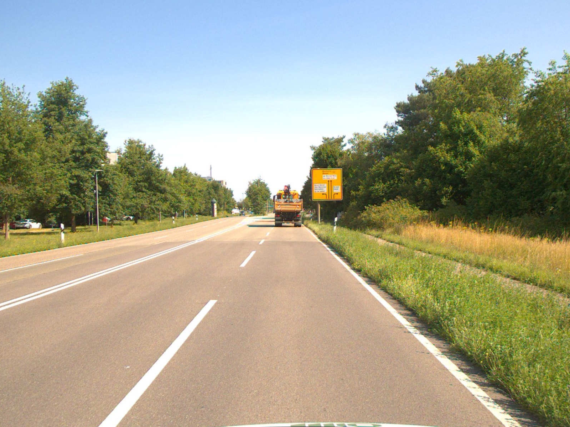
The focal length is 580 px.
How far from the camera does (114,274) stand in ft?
45.7

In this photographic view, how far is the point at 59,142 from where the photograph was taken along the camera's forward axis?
4588cm

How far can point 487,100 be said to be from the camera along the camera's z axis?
45.1 m

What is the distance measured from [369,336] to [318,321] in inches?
46.3

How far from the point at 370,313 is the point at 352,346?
2.01 meters

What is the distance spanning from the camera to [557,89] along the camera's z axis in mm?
31557

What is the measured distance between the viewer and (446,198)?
141 feet

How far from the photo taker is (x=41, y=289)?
11499 millimetres

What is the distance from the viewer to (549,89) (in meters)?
31.7

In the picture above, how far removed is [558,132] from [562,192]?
3311 millimetres

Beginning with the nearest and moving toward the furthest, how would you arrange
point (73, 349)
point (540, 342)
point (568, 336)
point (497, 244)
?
point (540, 342), point (568, 336), point (73, 349), point (497, 244)

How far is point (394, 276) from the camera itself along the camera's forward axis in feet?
38.1

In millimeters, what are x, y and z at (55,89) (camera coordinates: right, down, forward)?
(-22323, -11559, 56747)

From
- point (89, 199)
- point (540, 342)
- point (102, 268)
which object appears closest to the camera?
point (540, 342)

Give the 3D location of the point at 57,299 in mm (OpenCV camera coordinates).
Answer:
(-3883, 1401, 9996)

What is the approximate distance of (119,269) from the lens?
15.0 m

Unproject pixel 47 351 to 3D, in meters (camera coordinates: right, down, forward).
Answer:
(-2.59, 1.43, 6.37)

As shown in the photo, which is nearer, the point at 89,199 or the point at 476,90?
the point at 476,90

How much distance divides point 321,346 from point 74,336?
3.01 meters

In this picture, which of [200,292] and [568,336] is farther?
[200,292]

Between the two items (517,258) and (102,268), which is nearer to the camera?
(102,268)

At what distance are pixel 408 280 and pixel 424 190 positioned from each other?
113ft

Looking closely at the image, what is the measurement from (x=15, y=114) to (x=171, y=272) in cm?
3433
